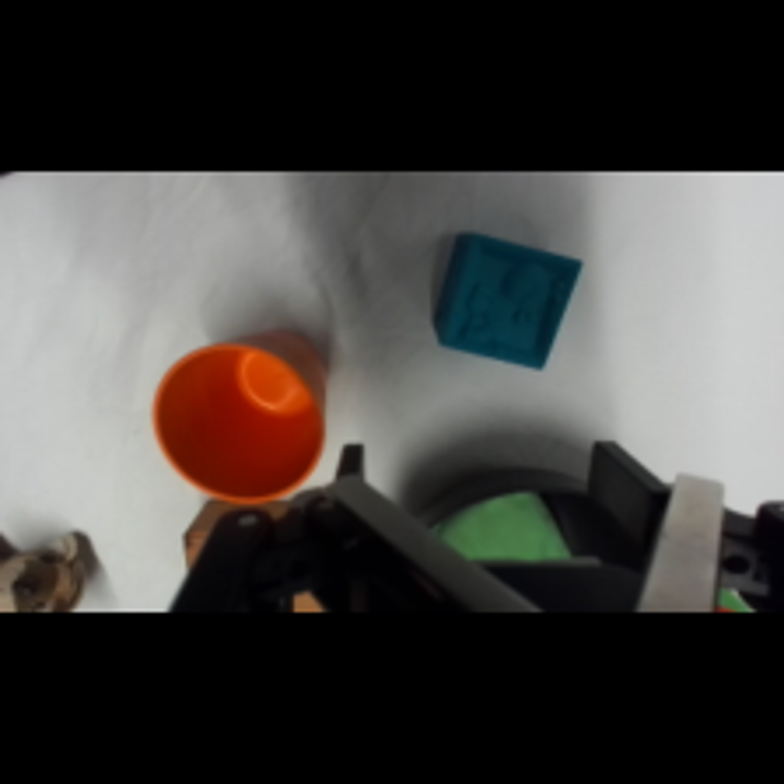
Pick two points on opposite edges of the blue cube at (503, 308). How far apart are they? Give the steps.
Actual size ~ 5.2 cm
Edge pixels: (492, 354), (519, 245)
Size in the image = sqrt((519 - 492)**2 + (354 - 245)**2) = 112 px
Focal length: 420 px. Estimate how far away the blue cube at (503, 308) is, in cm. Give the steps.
Distance = focal length * actual size / size in the image = 420 * 5.2 / 112 = 19.5 cm
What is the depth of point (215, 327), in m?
0.26
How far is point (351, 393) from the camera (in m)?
0.27
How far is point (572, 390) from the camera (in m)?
0.27
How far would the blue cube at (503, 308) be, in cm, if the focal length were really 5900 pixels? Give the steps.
Distance = focal length * actual size / size in the image = 5900 * 5.2 / 112 = 273.9 cm
